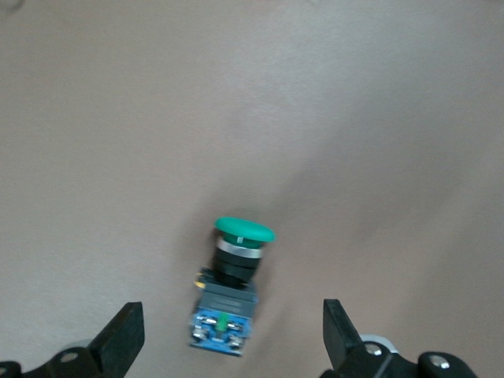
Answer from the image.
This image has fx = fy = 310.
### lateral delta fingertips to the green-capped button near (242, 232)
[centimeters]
right 0.3

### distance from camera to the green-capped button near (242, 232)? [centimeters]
17.9

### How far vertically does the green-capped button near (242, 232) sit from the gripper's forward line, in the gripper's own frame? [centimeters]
up 3.7

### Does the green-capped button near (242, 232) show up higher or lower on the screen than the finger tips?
higher

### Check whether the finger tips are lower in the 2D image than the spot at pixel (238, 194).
yes

